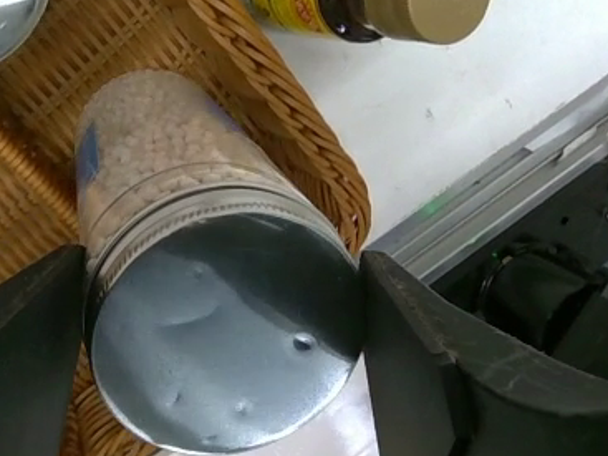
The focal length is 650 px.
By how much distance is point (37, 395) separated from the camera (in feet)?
0.36

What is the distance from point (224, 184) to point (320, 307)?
0.104 feet

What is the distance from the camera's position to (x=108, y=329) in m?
0.12

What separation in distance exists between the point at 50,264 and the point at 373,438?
0.36 metres

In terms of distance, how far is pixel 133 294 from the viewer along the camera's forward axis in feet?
0.40

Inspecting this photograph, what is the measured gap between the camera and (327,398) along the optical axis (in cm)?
14.3

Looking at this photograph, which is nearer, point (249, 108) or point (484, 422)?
point (484, 422)

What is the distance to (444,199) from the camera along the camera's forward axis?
0.41 metres

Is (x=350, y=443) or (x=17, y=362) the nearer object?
(x=17, y=362)

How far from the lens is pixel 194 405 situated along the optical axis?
0.13m

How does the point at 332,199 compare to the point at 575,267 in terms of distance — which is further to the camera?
the point at 575,267

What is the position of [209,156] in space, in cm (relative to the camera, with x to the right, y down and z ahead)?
(-2.2, -1.7, 15.2)

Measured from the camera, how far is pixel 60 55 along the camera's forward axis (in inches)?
10.96

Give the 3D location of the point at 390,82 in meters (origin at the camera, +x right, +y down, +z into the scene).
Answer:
(0.047, -0.080, 0.359)

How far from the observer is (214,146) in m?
0.16

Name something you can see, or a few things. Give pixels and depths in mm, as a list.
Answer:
- silver-topped shaker [201, 267]: 123 mm

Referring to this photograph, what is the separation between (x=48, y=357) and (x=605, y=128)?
412mm

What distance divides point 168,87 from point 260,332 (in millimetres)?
128
